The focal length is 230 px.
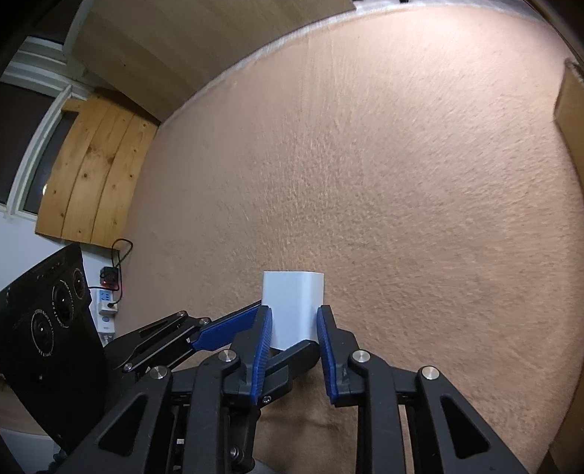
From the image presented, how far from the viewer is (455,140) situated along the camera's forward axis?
117 millimetres

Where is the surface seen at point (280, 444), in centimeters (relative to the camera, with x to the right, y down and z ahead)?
(-1.0, 16.9, 13.0)

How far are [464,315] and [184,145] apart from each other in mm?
427

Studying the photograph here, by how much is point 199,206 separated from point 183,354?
177 mm

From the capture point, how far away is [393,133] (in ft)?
0.47

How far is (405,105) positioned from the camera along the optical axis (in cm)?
14.2

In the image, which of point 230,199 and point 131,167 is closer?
point 230,199

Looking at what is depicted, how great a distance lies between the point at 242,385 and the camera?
0.07m

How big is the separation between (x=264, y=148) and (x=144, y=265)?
0.28 metres

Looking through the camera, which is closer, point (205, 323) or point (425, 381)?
point (425, 381)

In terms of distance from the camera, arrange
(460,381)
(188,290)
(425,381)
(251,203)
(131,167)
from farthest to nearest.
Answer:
(131,167)
(188,290)
(251,203)
(460,381)
(425,381)

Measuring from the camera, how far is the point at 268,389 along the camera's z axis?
84 millimetres

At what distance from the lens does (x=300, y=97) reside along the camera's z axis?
20.8cm

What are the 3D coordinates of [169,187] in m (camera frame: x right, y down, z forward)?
(-0.200, -0.084, 0.333)

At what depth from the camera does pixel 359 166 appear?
154 millimetres

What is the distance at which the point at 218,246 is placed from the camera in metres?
0.22

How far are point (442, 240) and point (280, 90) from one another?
233 millimetres
